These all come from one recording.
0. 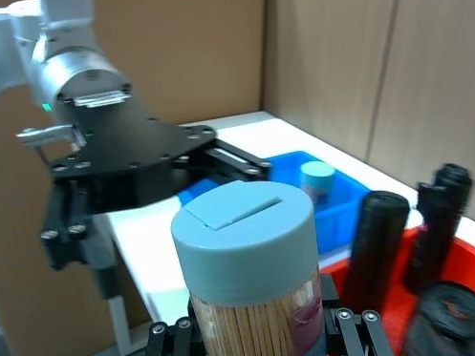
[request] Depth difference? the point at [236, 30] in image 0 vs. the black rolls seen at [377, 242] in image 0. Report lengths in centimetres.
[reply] about 56.0 centimeters
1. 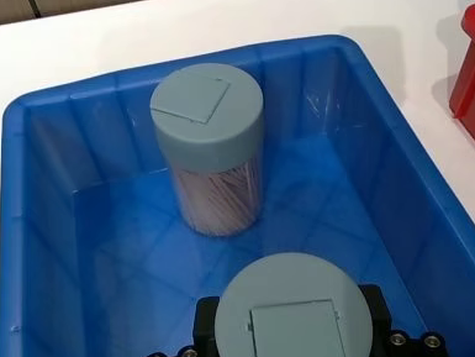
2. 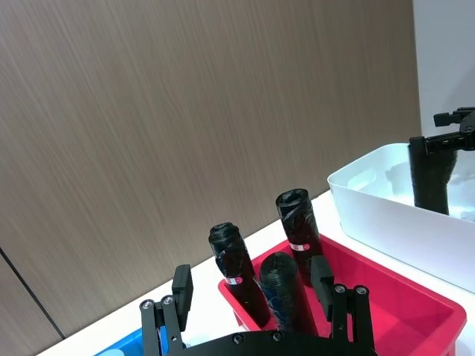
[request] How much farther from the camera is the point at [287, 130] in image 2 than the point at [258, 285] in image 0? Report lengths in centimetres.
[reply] 53.3 centimeters
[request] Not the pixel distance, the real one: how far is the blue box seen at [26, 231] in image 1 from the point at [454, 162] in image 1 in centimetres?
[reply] about 23.7 centimeters
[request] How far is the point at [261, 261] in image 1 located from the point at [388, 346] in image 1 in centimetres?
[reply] about 4.9 centimeters
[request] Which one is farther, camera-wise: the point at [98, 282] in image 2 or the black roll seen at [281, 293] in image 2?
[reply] the point at [98, 282] in image 2
